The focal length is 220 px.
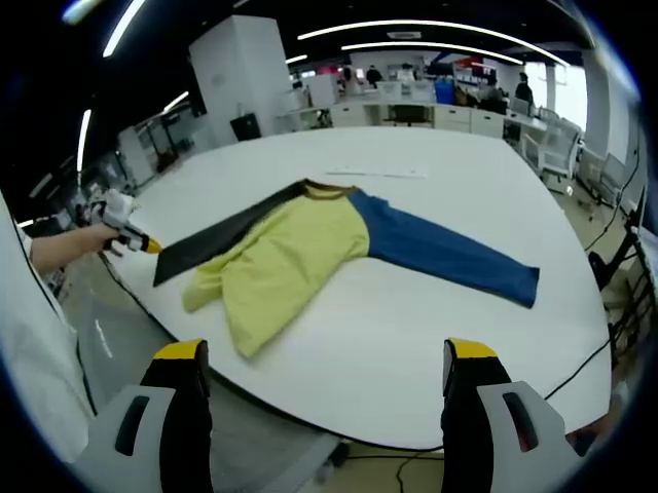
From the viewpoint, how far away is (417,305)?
268 mm

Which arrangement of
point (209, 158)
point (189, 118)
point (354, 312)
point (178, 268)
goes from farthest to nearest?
point (189, 118) → point (209, 158) → point (178, 268) → point (354, 312)

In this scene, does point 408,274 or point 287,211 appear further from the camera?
point 287,211

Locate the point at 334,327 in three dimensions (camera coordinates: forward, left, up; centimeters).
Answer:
(27.2, -1.2, -10.5)

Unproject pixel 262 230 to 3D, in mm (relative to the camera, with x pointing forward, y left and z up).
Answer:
(445, 132, 34)

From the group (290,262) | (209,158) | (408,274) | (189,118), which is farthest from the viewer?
(189,118)

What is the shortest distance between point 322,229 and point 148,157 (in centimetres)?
583.7

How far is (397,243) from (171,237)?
0.63m

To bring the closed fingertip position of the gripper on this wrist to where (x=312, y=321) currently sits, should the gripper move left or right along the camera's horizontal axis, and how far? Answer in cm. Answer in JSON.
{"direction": "left", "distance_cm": 2.9}

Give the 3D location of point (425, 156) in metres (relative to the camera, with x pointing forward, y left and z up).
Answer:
(0.625, -0.330, 0.299)

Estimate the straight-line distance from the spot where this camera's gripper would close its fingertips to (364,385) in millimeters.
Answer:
132

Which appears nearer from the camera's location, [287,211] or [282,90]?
[287,211]

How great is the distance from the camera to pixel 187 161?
4.999 ft

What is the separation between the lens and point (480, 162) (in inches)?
21.76

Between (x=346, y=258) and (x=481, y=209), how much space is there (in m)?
0.33

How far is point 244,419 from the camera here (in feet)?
0.66

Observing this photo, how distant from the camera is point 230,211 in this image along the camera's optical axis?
574 mm

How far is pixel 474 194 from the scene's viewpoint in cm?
42.8

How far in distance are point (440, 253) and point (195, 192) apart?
0.91m

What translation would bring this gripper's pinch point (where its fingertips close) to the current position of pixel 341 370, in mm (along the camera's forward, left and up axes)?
(98, -8, -89)

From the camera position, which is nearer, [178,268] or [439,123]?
[178,268]

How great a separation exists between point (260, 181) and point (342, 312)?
0.57m

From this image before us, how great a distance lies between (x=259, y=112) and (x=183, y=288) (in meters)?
2.85

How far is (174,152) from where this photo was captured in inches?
163.01

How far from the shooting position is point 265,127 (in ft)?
8.55

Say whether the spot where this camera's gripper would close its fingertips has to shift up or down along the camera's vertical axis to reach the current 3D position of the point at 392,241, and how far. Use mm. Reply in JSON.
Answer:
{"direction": "up", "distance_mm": 64}

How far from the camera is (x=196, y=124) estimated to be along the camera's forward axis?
2.83 m
